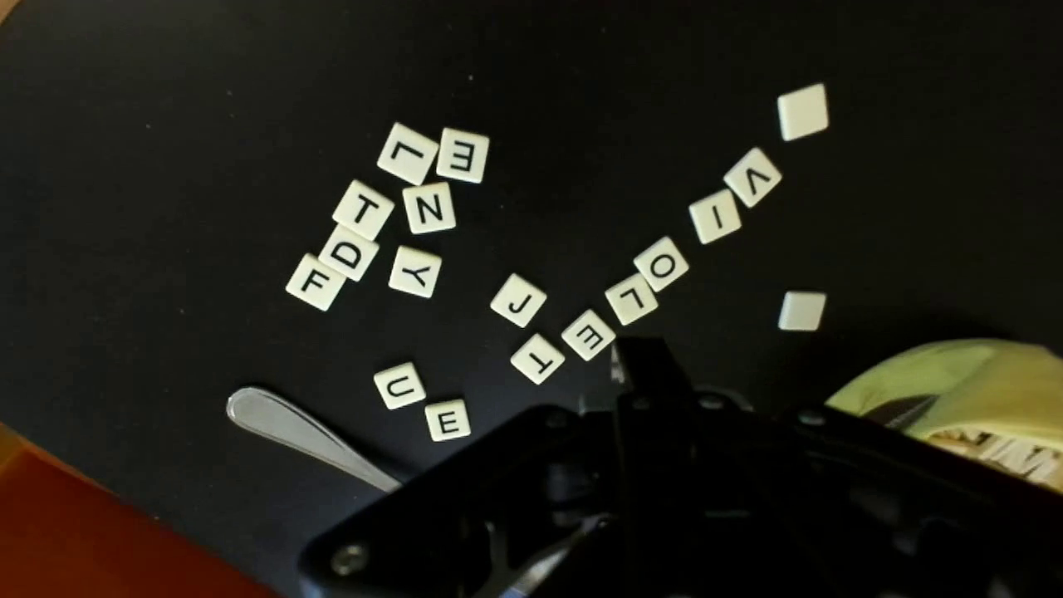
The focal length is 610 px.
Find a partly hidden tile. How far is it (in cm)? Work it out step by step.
Position in the image: (518, 300)
Opposite edges: (506, 318), (530, 283)
Size in the image = √((530 − 506)² + (318 − 283)²) = 42 px
Real size ≈ 2.0 cm
Distance = focal length × real size / size in the image = 610 × 2.0 / 42 = 29.0 cm
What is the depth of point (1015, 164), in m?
0.279
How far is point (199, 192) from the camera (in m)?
0.244
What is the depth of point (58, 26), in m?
0.218
